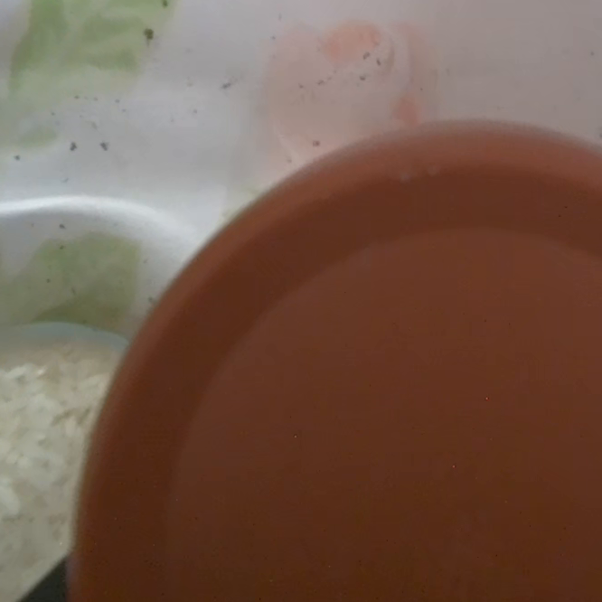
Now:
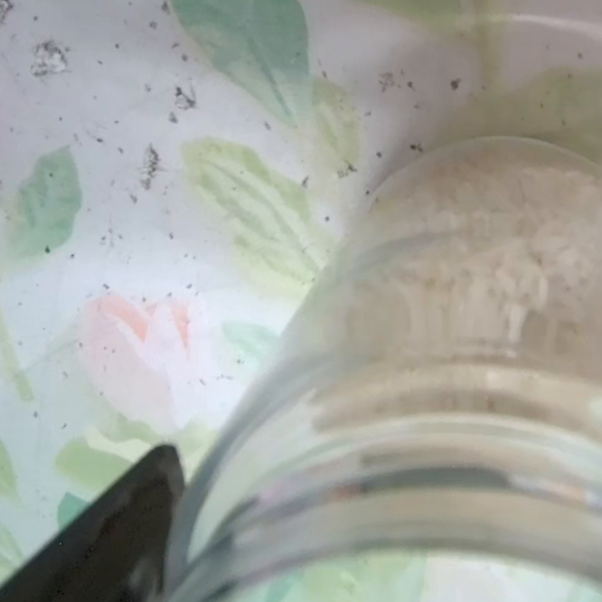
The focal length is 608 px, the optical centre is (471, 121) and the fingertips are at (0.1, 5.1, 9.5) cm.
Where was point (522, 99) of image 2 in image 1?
[31, 279]
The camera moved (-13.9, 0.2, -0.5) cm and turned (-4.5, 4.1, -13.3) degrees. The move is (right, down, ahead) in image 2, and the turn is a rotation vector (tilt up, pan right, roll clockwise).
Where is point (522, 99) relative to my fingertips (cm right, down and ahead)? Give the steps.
Match in image 1: (31, 279)
Lens distortion: small
Corrected for the turn = (31, 279) rotated by (4.5, -4.1, 13.3) degrees = (-54, 122)
Parallax in x = -54 − 522 = -576 px
Pixels from centre = -54 − 471 = -525 px
Depth = (focal length × move right − pixels from centre × move ahead) ÷ parallax = (608 × (-13.9) − (-525) × (-0.5)) ÷ (-576) = (-8451.2 − 262.5) ÷ (-576) = -8713.7 ÷ (-576) = 15.1 cm
Right of the camera = (x − centre x) × depth ÷ focal length = (522 − 471) × 15.1 ÷ 608 = 1.3 cm
Down from the camera = (y − centre y) × depth ÷ focal length = (99 − 121) × 15.1 ÷ 608 = -0.5 cm
Offset = (right, down, depth) − fingertips = (1.3, -0.5, 15.1) − (0.1, 5.1, 9.5) = (1.2, -5.6, 5.6) cm
Between the fingers? no
